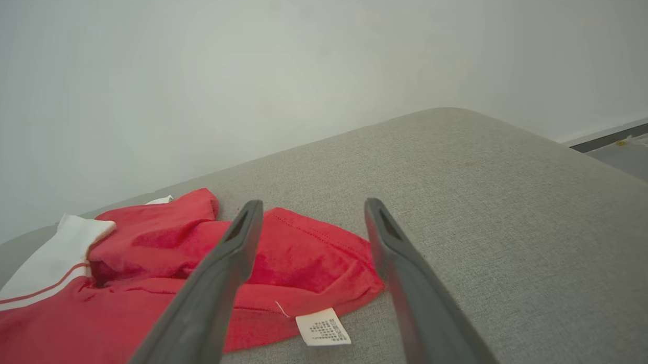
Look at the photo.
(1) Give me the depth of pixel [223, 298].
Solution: ~70 millimetres
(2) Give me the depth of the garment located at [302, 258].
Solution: ~203 millimetres
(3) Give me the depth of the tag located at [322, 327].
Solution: ~165 millimetres
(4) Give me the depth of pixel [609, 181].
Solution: ~227 millimetres
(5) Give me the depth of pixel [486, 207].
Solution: ~230 millimetres
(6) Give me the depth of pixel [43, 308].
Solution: ~203 millimetres
